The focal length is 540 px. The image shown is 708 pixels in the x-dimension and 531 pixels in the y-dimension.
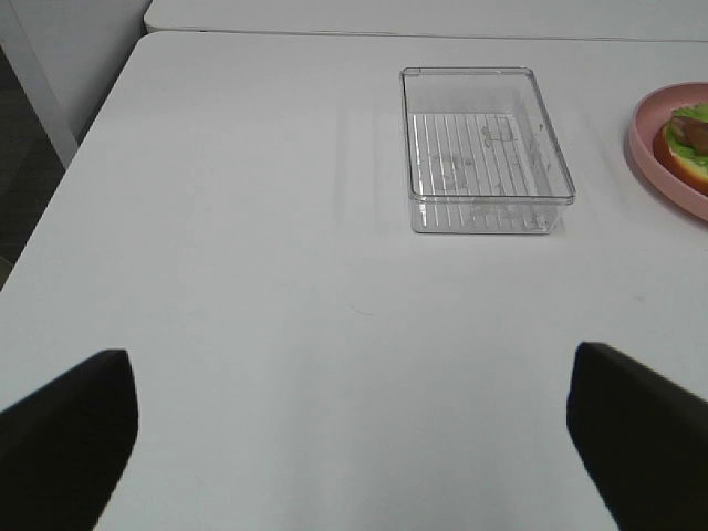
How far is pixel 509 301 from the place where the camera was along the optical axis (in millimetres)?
432

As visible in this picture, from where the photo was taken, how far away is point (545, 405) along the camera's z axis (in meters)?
0.38

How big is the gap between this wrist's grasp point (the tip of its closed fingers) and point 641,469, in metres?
0.06

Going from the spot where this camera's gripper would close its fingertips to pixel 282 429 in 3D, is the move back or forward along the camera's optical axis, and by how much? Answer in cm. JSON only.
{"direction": "forward", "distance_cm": 24.2}

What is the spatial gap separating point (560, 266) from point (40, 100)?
1.698 feet

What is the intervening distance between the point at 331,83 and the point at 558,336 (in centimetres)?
37.7

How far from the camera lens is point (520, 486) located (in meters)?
0.34

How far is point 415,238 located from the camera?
1.558 feet

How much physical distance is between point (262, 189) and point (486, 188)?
0.21 meters

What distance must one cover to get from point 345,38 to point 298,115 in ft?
0.55

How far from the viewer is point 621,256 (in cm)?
46.4

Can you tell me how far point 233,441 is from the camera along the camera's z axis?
357 millimetres

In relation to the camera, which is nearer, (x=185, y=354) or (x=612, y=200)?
(x=185, y=354)

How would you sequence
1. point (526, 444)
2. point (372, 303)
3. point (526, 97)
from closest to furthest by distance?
point (526, 444) < point (372, 303) < point (526, 97)

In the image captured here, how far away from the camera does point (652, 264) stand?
45.8 centimetres

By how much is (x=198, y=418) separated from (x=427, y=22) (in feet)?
1.88

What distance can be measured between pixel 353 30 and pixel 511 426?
0.53 m

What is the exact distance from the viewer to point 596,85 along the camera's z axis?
627 mm

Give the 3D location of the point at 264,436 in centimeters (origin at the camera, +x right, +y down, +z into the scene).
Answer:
(-5.7, 12.8, 36.0)

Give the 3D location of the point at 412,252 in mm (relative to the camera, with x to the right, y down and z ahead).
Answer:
(51, 10, 464)

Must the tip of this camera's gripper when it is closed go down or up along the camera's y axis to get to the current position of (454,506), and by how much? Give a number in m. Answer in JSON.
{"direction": "down", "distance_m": 0.128}

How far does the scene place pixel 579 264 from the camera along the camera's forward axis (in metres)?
0.46

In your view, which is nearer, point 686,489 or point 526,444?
point 686,489

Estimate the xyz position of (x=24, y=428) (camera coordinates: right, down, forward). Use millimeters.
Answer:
(-50, 29, 85)

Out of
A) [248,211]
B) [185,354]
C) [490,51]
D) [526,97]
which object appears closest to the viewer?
[185,354]

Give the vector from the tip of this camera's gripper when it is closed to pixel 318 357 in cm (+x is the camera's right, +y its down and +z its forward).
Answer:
(-2.5, 5.3, 27.7)

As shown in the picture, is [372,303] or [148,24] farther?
[148,24]
